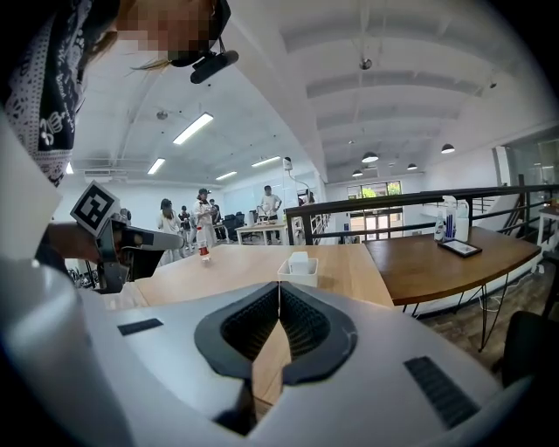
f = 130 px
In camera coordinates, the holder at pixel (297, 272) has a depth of 38.6 centimeters.
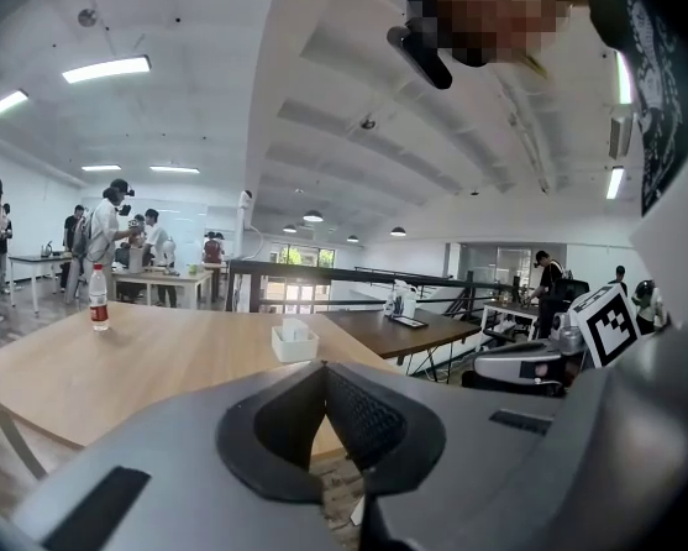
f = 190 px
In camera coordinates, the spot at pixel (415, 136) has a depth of 298.3 centimeters.
